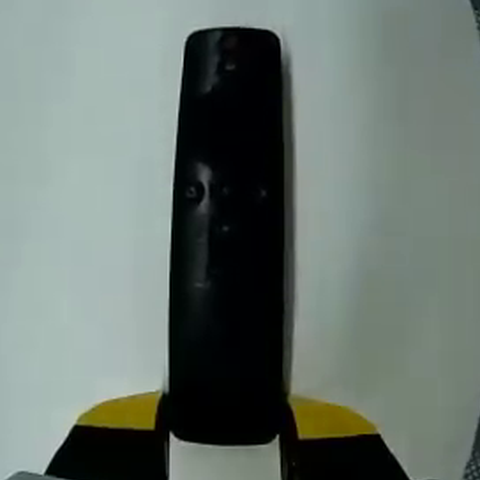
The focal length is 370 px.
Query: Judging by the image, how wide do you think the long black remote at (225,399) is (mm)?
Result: 34 millimetres.
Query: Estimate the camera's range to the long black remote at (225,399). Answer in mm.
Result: 104 millimetres.
